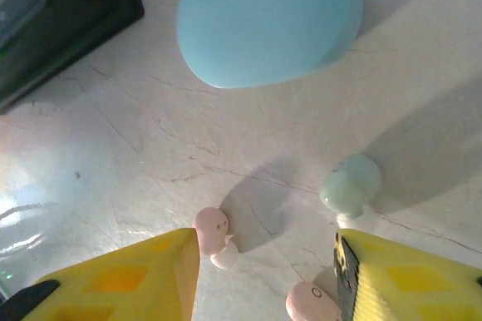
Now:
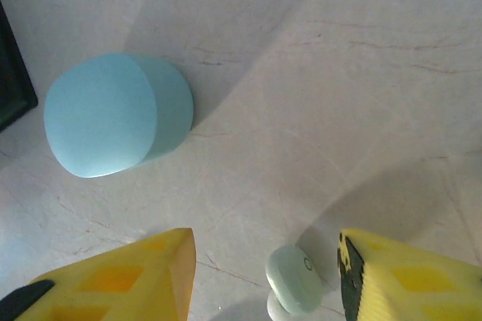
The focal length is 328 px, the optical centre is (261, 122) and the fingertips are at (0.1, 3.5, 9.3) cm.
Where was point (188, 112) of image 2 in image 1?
[358, 20]
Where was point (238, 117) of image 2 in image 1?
[420, 29]
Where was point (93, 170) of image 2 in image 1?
[224, 80]
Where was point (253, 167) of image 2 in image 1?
[431, 91]
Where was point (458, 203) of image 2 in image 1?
out of view
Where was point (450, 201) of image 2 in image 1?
out of view
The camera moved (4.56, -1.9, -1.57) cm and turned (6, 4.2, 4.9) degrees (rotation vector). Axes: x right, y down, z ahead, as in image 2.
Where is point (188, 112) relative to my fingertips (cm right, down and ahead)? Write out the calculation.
Same point in image 1: (358, 20)
Lens distortion: small
Without the rotation = (358, 20) rotated by (-6, -4.2, -4.9) degrees = (323, 52)
Parallax in x = 323 − 188 = 135 px
Pixels from centre = 323 − 261 = 62 px
Depth = (focal length × move right − pixels from centre × move ahead) / parallax = (328 × 4.56 − 62 × (-1.57)) / 135 = (1495.68 − (-97.34)) / 135 = 1593.02 / 135 = 11.8 cm
Right of the camera = (x − centre x) × depth / focal length = (188 − 261) × 11.8 / 328 = -2.6 cm
Down from the camera = (y − centre y) × depth / focal length = (112 − 122) × 11.8 / 328 = -0.4 cm
Offset = (right, down, depth) − fingertips = (-2.6, -0.4, 11.8) − (0.1, 3.5, 9.3) = (-2.7, -3.9, 2.5) cm
Between the fingers? no
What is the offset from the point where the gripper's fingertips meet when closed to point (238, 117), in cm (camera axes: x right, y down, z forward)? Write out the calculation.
Same point in image 1: (420, 29)
Lens distortion: small
Without the rotation = (420, 29) rotated by (-6, -4.2, -4.9) degrees = (381, 56)
Parallax in x = 381 − 238 = 143 px
Pixels from centre = 381 − 261 = 120 px
Depth = (focal length × move right − pixels from centre × move ahead) / parallax = (328 × 4.56 − 120 × (-1.57)) / 143 = (1495.68 − (-188.4)) / 143 = 1684.08 / 143 = 11.8 cm
Right of the camera = (x − centre x) × depth / focal length = (238 − 261) × 11.8 / 328 = -0.8 cm
Down from the camera = (y − centre y) × depth / focal length = (117 − 122) × 11.8 / 328 = -0.2 cm
Offset = (right, down, depth) − fingertips = (-0.8, -0.2, 11.8) − (0.1, 3.5, 9.3) = (-0.9, -3.7, 2.5) cm
Between the fingers? no
